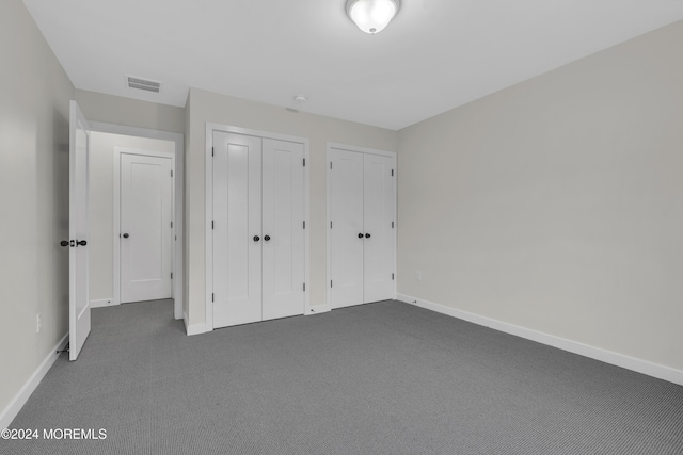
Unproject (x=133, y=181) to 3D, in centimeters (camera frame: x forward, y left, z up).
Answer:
(460, 299, 66)

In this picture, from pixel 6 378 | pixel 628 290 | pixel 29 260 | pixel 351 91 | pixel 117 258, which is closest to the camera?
pixel 6 378

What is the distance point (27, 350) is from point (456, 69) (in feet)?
12.6

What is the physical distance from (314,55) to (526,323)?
3151 mm

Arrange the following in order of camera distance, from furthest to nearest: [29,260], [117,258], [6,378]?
1. [117,258]
2. [29,260]
3. [6,378]

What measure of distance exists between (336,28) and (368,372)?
253cm

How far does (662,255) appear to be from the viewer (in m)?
2.29

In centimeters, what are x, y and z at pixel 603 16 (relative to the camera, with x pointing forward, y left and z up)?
(214, -176, 142)

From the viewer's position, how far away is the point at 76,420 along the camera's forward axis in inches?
70.6

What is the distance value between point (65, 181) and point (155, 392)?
7.00 feet

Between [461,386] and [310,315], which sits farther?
[310,315]

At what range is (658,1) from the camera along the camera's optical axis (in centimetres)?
200

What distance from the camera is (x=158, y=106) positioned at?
11.7 ft

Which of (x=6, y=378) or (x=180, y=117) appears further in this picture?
(x=180, y=117)

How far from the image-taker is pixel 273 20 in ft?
7.19

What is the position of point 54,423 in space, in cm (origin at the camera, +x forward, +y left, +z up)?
(176, 158, -108)

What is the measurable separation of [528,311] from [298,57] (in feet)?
10.4

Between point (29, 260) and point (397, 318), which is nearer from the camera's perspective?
point (29, 260)

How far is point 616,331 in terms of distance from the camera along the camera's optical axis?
2.52 m

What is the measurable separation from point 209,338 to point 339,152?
8.70ft

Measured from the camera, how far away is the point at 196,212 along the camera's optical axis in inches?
128

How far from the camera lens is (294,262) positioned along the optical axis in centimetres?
383

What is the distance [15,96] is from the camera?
1894mm
